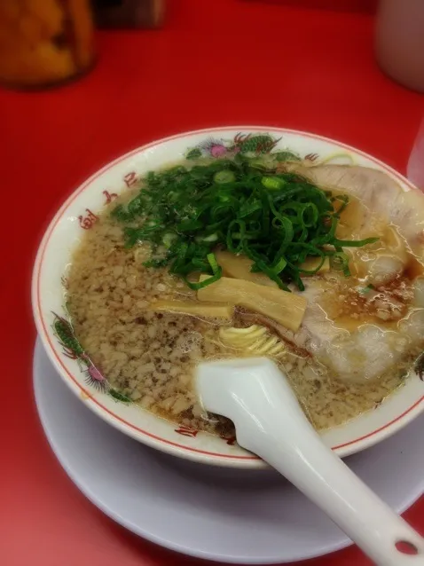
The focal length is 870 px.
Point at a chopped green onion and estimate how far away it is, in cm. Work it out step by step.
Location: (236, 221)
Edges: (111, 213), (374, 239)
Apparent span = sqrt((374 - 111)^2 + (239 - 213)^2) = 264 px
Actual span: about 12.0 cm
Depth = focal length * actual span / apparent span = 870 * 12.0 / 264 = 39.5 cm
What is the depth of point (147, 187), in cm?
43.1
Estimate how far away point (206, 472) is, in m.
0.370
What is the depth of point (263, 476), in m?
0.368
